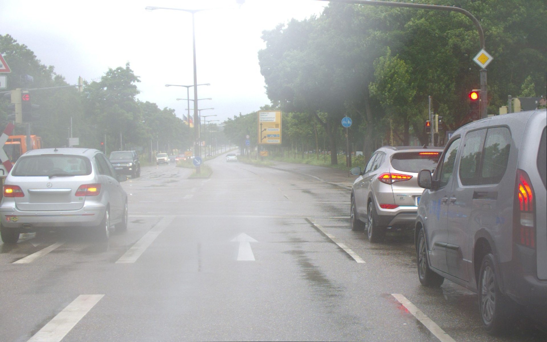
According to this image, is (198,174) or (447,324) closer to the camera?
(447,324)

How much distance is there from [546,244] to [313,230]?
39.0 feet

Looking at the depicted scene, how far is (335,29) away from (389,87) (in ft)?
41.4

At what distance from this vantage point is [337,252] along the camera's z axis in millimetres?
14417

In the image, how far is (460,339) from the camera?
7.26 metres

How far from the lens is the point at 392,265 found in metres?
13.2

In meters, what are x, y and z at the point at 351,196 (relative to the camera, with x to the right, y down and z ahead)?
(1.31, 0.47, 15.87)

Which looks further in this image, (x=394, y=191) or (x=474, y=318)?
(x=394, y=191)

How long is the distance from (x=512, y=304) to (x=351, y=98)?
220ft

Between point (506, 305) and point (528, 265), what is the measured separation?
1.22 feet

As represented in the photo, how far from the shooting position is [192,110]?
5782 cm

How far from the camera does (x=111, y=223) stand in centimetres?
1623

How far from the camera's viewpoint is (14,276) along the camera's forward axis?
37.8 ft

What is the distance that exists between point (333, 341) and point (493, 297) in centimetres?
139

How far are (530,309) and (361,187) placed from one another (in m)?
8.72

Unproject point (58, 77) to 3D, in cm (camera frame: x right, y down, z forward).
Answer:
(-528, -222, 2423)

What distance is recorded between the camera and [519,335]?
7.15m

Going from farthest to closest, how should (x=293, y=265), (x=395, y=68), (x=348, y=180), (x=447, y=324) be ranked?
(x=395, y=68), (x=348, y=180), (x=293, y=265), (x=447, y=324)

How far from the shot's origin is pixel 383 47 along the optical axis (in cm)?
6165

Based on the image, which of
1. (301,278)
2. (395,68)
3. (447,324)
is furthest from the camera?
(395,68)

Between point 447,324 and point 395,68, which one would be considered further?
point 395,68

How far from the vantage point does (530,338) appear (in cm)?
723

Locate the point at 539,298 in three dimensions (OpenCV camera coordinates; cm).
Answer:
(195, 95, 710)
